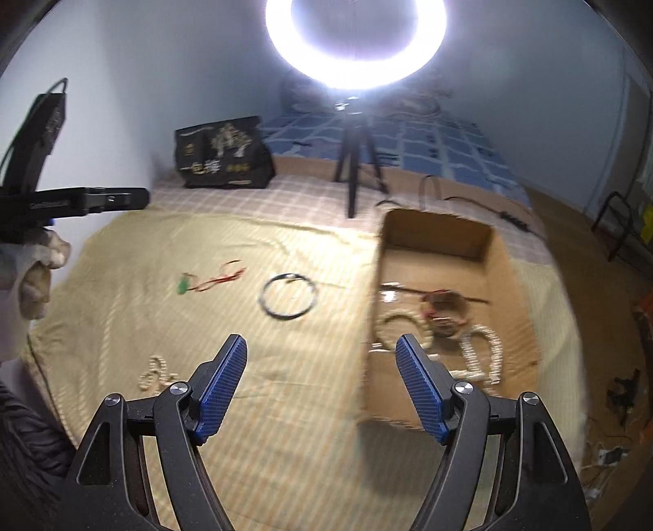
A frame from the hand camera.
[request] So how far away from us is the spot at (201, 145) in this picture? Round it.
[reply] 18 in
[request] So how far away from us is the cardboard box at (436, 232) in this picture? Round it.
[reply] 13 in
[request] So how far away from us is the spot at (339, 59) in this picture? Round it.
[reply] 11 in
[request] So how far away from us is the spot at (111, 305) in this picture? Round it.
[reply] 12 in
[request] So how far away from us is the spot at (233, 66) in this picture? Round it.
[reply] 26 in
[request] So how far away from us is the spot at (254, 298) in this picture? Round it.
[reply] 12 in
